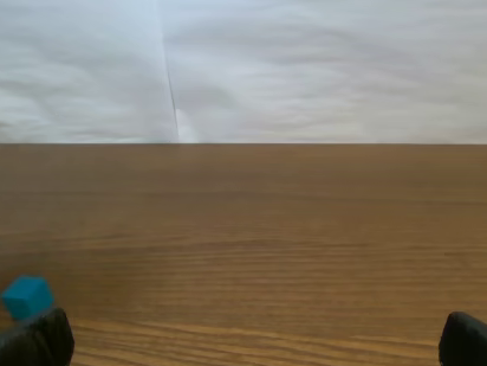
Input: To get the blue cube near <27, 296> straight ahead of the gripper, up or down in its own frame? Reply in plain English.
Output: It's down.
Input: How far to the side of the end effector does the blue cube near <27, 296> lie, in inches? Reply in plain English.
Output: It's 8 inches to the left.
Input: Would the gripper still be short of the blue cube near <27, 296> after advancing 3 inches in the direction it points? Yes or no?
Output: yes
